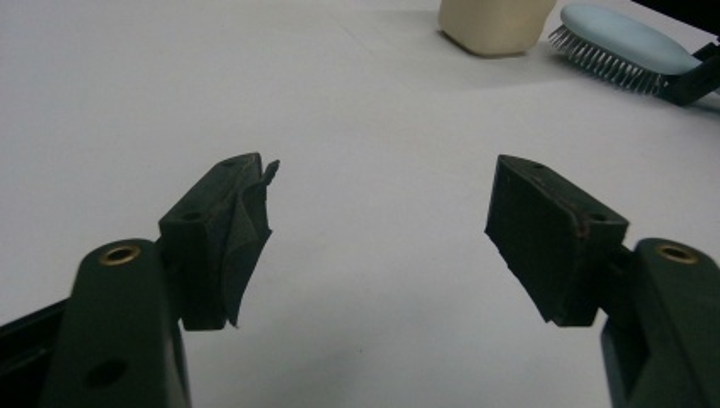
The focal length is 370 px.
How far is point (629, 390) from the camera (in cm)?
6.5
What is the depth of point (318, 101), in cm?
25.1
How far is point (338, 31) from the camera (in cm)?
34.7
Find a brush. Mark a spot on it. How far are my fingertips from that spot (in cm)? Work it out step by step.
Where the fingertips would meet: pixel (376, 188), depth ≈ 10.8 cm
Brush: pixel (620, 50), depth ≈ 31.1 cm
Ahead = object depth − fingertip depth = 31.1 − 10.8 = 20.3 cm
Right of the fingertips ≈ 21.7 cm
Down from the fingertips ≈ -12.7 cm
Straight-line distance = √(ahead² + right² + down²) = √(20.3² + 21.7² + (-12.7)²) = 32.3 cm
